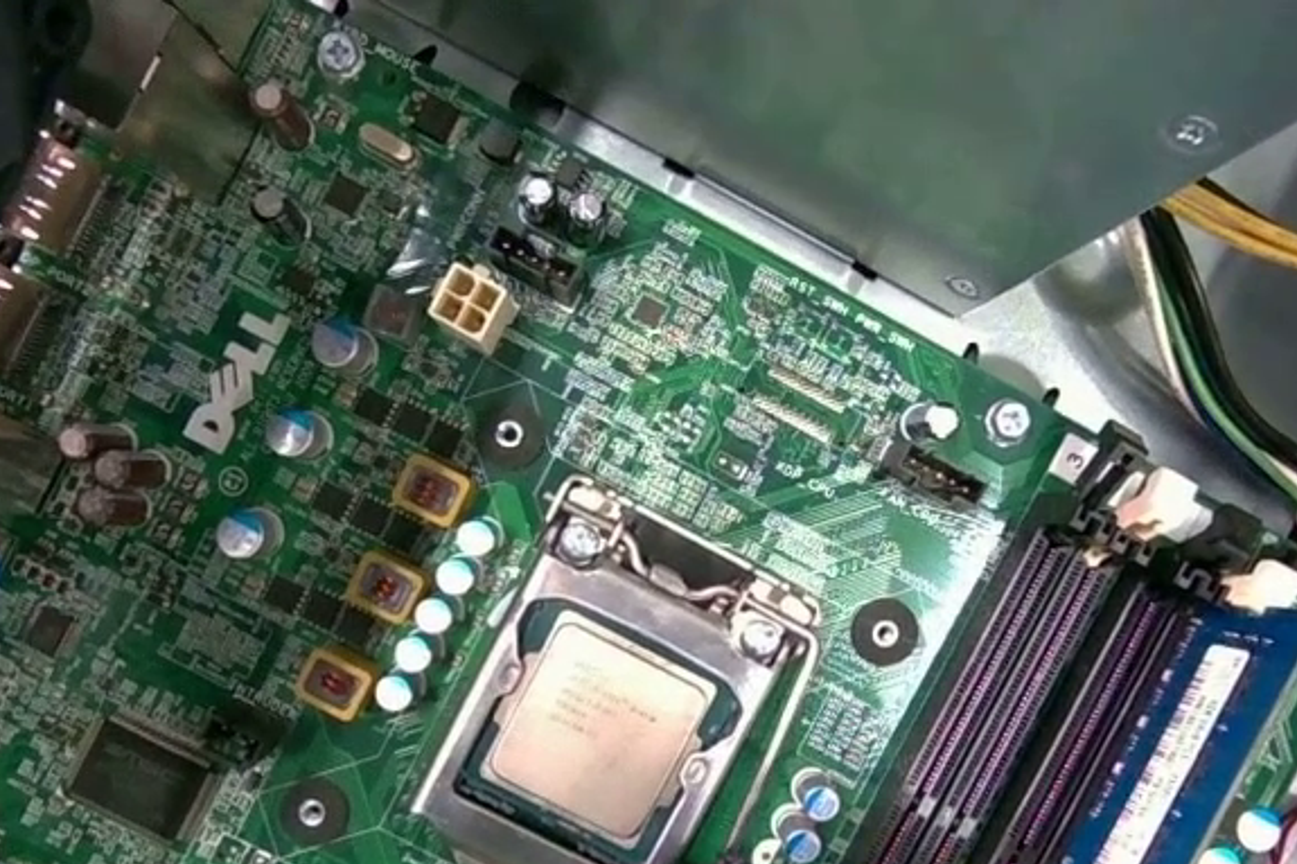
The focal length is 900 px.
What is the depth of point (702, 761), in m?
0.156
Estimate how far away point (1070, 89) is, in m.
0.095
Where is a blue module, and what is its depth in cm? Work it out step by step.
Position in the image: (1131, 856)
Edges: (1109, 780), (1211, 834)
Size in the image = √((1211 - 1109)² + (834 - 780)²) = 115 px
Actual size ≈ 1.9 cm
Depth = focal length × actual size / size in the image = 900 × 1.9 / 115 = 14.9 cm
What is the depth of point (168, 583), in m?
0.156
